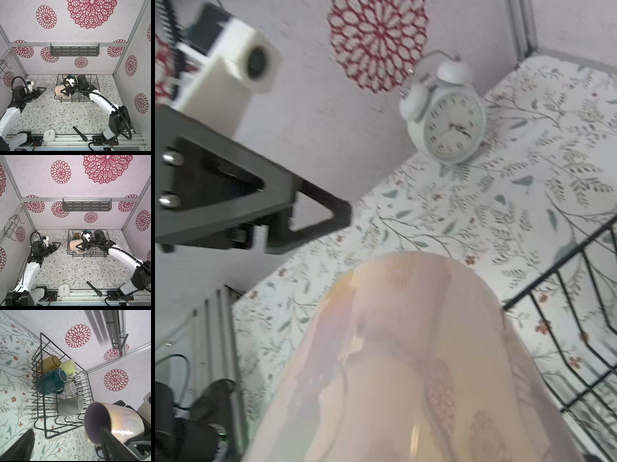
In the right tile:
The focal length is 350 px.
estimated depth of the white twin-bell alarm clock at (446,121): 50 cm
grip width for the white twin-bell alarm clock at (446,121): 11 cm
